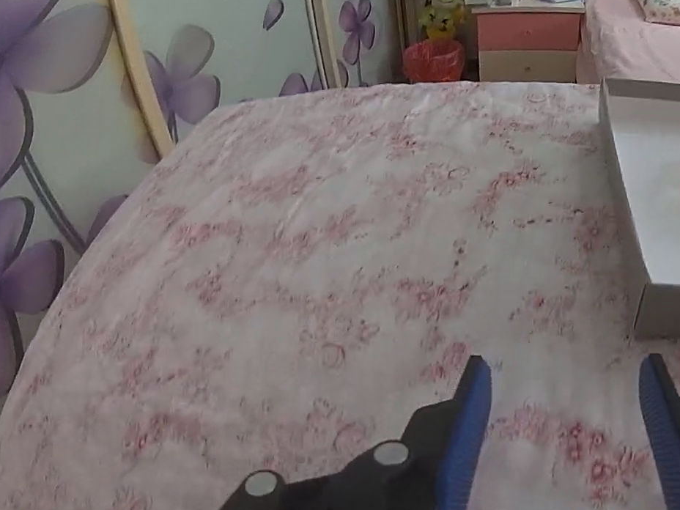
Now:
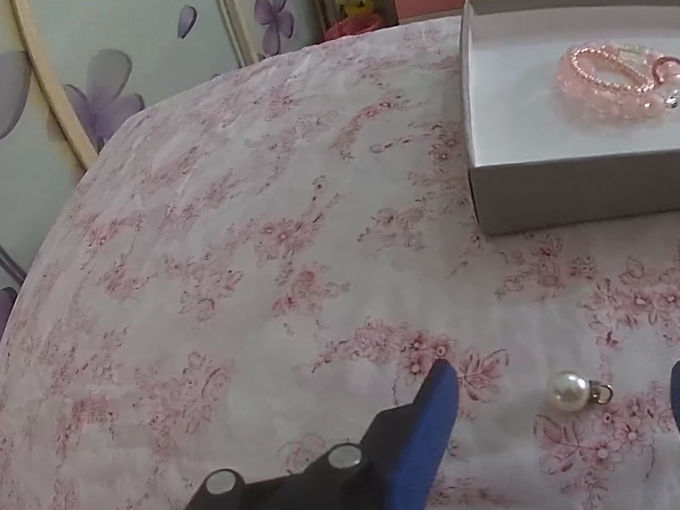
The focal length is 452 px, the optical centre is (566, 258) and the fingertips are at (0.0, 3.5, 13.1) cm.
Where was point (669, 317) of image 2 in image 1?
out of view
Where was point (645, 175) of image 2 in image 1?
out of view
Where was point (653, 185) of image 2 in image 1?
out of view
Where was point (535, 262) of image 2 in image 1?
[678, 368]
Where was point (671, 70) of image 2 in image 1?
out of view
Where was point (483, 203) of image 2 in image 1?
[647, 312]
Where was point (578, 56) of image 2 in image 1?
out of view
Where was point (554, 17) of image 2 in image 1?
out of view
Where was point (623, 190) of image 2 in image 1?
out of view
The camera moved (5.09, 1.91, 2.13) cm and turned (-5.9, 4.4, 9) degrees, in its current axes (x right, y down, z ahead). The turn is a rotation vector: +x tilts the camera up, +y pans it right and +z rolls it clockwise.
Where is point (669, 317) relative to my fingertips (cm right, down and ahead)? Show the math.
Same point in image 1: out of view, so can't triangulate
Estimated depth ≈ 15.5 cm
Right of the camera = (x − centre x) × depth / focal length = (669 − 566) × 15.5 / 452 = 3.5 cm
Down from the camera = (y − centre y) × depth / focal length = (317 − 258) × 15.5 / 452 = 2.0 cm
From the fingertips = (right, down, depth) − fingertips = (3.5, 2.0, 15.5) − (0.0, 3.5, 13.1) = (3.5, -1.5, 2.4) cm
Would closing now pinch that exact spot? no
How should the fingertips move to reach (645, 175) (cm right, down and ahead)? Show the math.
Same point in image 1: out of view, so can't triangulate
Estimated depth ≈ 16.5 cm
Right of the camera = (x − centre x) × depth / focal length = (645 − 566) × 16.5 / 452 = 2.9 cm
Down from the camera = (y − centre y) × depth / focal length = (175 − 258) × 16.5 / 452 = -3.0 cm
From the fingertips = (right, down, depth) − fingertips = (2.9, -3.0, 16.5) − (0.0, 3.5, 13.1) = (2.9, -6.5, 3.4) cm
Would closing now pinch that exact spot? no
